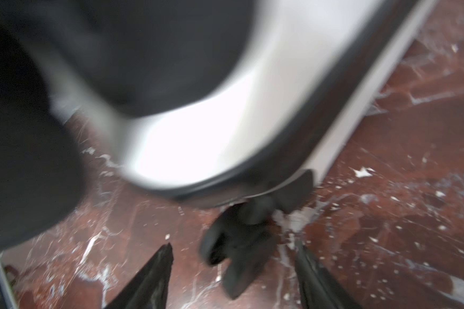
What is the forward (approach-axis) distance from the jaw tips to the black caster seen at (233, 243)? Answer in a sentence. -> The forward distance from the fingertips along the gripper's axis to the black caster seen at (233, 243) is 34 mm.
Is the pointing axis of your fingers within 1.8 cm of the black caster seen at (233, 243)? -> No.
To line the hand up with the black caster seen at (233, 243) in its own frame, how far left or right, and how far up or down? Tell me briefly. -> You'd move 3 mm to the right and 36 mm down.
